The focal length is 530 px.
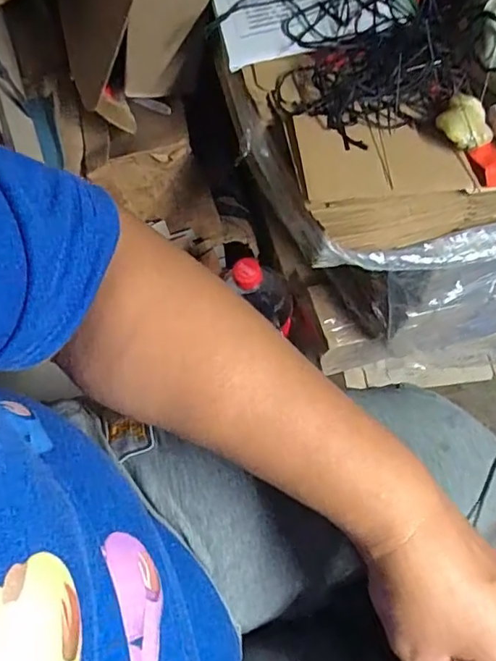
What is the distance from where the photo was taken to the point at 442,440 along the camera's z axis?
334 mm

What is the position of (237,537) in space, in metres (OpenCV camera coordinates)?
(-0.006, 0.125, 0.319)

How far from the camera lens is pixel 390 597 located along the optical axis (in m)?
0.246

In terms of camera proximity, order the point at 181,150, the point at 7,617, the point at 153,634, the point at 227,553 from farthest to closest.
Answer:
the point at 181,150, the point at 227,553, the point at 153,634, the point at 7,617

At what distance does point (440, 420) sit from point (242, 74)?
31.5cm

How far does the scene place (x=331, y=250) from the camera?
0.404 meters

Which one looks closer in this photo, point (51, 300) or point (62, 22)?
point (51, 300)

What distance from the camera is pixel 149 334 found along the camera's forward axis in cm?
23.5

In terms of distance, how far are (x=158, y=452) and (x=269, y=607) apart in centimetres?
12.2

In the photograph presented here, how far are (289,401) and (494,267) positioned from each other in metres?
0.284

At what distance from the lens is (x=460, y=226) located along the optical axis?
0.418m

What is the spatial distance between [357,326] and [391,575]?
15.86 inches

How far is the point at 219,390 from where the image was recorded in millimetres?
237

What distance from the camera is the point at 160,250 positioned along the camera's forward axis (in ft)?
0.817

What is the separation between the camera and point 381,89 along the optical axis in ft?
1.353

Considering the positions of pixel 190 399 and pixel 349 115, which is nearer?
pixel 190 399

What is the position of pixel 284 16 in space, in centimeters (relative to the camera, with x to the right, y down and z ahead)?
(3.1, -26.5, 44.5)

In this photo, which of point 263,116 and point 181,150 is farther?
point 181,150

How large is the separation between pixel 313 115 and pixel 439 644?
1.187 feet

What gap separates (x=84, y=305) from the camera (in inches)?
9.12

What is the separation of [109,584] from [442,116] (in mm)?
379

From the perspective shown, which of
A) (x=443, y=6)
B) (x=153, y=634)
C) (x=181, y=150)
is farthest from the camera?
(x=181, y=150)

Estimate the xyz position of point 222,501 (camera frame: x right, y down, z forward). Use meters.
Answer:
(-0.015, 0.103, 0.319)
